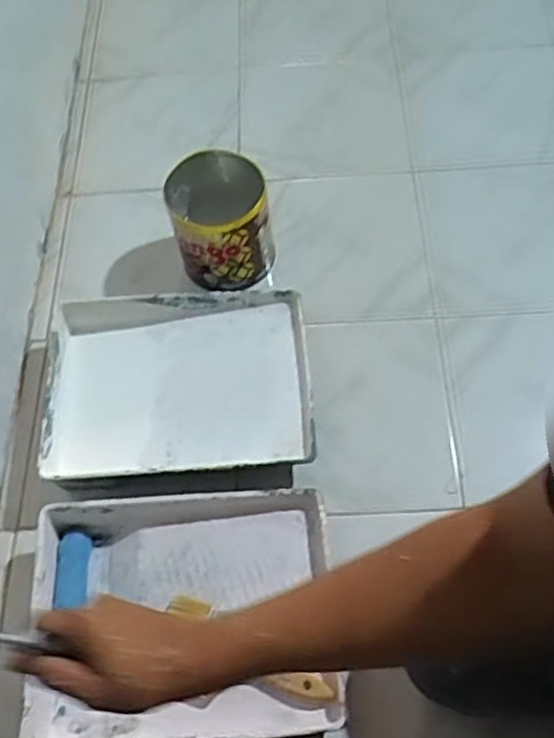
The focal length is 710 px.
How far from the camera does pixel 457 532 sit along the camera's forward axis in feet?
1.637

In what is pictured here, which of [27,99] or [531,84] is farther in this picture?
[531,84]

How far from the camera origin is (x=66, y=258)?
1.326 m

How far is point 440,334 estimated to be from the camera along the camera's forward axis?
111.5 centimetres

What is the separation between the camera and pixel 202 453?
1013 millimetres

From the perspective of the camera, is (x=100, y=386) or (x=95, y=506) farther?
(x=100, y=386)

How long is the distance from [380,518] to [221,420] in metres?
0.267

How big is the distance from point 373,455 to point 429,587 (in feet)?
1.750

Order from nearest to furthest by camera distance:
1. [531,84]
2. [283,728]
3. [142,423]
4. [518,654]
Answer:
[518,654] < [283,728] < [142,423] < [531,84]

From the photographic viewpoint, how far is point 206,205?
124.3 centimetres

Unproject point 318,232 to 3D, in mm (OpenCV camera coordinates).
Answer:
(73, -238, 1236)

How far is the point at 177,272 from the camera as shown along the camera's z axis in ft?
4.077

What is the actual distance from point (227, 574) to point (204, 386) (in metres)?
0.290

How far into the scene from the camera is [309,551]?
0.909 metres

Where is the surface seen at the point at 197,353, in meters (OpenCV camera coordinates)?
(-0.125, -0.023, 1.106)

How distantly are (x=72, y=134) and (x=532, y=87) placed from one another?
959 mm

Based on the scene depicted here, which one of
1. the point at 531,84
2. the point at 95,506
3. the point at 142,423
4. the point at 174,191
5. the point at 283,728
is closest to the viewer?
the point at 283,728

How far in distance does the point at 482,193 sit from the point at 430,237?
154 mm

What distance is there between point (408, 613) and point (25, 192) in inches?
40.54

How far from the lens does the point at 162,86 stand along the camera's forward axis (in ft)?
4.938

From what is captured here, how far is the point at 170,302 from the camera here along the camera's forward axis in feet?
3.644

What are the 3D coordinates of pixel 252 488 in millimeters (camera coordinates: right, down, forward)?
(-33, 158, 933)
